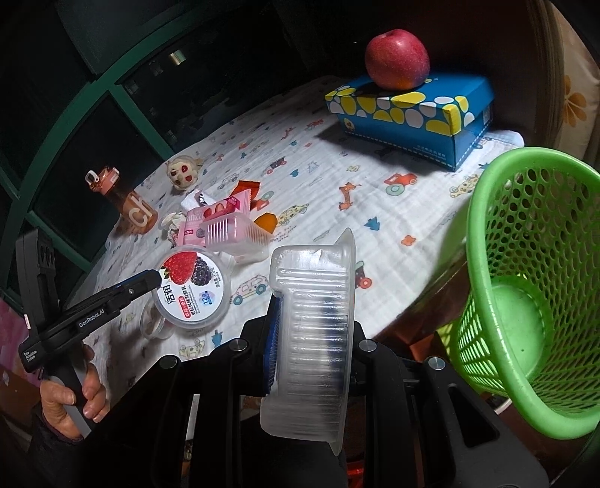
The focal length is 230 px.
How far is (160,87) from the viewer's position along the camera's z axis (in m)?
0.509

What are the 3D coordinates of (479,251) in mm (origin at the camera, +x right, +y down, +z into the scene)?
(116, 6, 119)

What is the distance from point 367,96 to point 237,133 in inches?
20.19

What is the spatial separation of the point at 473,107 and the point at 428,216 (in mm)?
150

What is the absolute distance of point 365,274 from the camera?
0.208 metres

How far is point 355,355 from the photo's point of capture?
78mm

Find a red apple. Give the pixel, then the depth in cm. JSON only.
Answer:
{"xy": [398, 57], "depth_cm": 18.2}

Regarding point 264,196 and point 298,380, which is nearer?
point 298,380

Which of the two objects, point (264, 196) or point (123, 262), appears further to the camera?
point (123, 262)

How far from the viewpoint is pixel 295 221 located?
298mm

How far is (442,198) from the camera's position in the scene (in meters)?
0.214

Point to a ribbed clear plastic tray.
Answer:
(312,338)

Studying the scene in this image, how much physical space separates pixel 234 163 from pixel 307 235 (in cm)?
34.1

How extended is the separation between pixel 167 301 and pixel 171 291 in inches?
0.50

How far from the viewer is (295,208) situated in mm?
314

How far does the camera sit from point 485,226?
128mm

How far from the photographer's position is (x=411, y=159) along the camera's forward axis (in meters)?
0.268

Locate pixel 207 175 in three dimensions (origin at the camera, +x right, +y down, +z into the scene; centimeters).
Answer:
(-24.2, -17.3, 54.2)

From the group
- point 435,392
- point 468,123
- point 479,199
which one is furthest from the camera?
point 468,123
